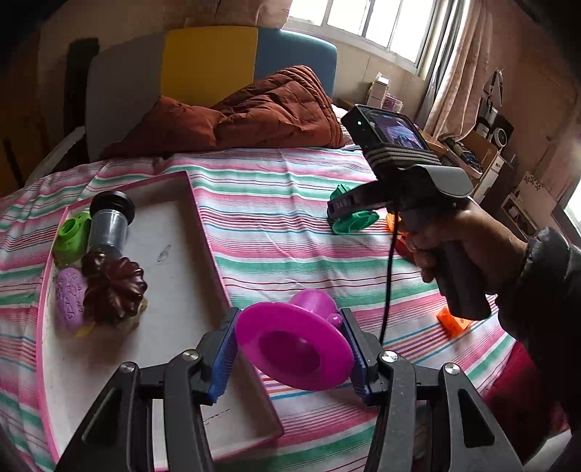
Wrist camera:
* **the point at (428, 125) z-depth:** 1.159 meters
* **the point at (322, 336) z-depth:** 0.080 meters
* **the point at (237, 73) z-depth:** 0.632 meters
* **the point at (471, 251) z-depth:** 0.126 meters
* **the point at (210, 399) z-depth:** 0.060 meters
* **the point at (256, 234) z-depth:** 0.245 meters
